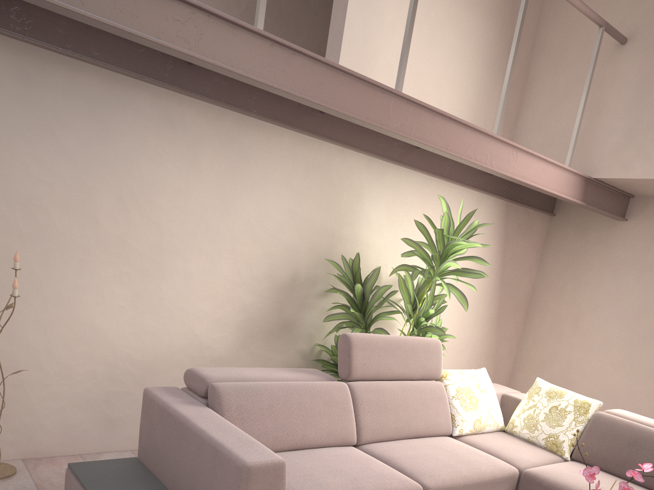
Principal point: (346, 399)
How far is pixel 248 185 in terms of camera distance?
11.4ft

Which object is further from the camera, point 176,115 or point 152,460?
point 176,115

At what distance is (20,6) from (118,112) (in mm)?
551

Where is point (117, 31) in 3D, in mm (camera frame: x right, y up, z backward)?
(-879, 1415, -2224)

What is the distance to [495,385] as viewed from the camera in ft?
14.6

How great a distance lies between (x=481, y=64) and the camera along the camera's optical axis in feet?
14.7

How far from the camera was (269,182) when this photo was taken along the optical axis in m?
3.56

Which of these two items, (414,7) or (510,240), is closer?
(414,7)

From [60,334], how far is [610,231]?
4.41m

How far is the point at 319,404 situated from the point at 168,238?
4.32ft

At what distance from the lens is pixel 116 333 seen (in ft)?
10.7

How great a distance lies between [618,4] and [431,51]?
145cm

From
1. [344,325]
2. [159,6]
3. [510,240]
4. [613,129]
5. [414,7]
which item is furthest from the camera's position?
[510,240]

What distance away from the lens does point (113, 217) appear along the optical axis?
3065 millimetres

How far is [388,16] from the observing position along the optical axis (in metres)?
3.85

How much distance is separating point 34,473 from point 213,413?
1.18m

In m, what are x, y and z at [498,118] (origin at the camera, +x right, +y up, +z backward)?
(0.96, 1.77, -3.64)

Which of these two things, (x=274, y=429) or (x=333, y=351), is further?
(x=333, y=351)

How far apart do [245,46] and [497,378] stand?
3.91 meters

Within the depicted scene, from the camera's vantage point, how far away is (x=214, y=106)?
10.6ft

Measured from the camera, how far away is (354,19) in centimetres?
370

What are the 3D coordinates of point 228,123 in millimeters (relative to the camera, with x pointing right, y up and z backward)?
(-674, 1574, -3297)

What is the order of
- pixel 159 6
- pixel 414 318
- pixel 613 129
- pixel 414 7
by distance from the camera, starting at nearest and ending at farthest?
1. pixel 159 6
2. pixel 414 7
3. pixel 414 318
4. pixel 613 129
